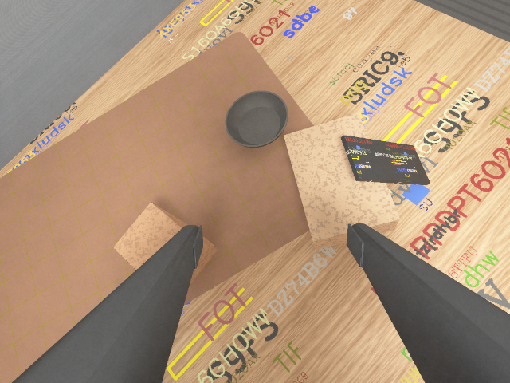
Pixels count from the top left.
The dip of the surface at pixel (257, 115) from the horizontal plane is 0 degrees.
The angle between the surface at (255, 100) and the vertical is 35 degrees.
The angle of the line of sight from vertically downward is 25 degrees.
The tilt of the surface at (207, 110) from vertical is 90 degrees.
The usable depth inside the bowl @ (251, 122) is 2 centimetres.
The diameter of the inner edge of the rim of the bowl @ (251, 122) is 8 centimetres.
